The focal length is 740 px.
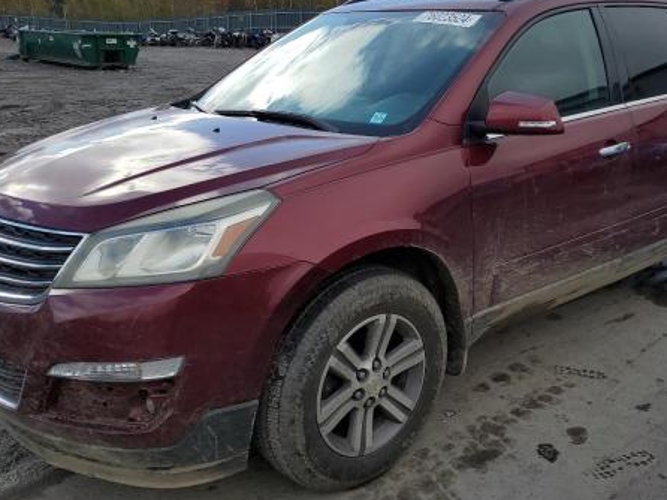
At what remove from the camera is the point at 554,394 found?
3.54 m

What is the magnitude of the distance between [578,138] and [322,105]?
1191mm

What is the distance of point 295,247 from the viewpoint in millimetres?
2480

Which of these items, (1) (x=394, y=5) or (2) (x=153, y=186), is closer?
(2) (x=153, y=186)

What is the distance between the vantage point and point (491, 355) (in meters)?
3.99

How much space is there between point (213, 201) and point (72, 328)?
58cm

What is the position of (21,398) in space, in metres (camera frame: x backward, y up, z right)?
(-2.50, -0.48, -1.00)

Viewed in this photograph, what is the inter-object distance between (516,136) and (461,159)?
13.5 inches

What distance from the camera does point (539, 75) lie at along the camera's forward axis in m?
3.34

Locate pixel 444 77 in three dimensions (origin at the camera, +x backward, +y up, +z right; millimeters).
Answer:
(-3103, 730, 471)

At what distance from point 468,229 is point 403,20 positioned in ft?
4.04

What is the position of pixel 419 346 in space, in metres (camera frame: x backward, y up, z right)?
(-2.92, -0.38, 0.34)

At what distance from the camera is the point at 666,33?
13.2ft

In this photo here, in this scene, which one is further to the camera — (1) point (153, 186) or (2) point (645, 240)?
(2) point (645, 240)

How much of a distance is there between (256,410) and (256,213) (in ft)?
2.18

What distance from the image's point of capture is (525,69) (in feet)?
10.8

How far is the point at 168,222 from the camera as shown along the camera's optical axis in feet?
7.89

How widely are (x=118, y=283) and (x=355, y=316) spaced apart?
81 cm

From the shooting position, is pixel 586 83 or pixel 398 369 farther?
pixel 586 83

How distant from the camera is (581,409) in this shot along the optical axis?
134 inches

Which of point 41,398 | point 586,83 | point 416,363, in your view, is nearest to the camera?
point 41,398

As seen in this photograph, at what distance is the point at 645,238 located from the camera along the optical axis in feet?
12.7

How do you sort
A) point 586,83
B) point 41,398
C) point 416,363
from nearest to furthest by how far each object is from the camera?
point 41,398 < point 416,363 < point 586,83
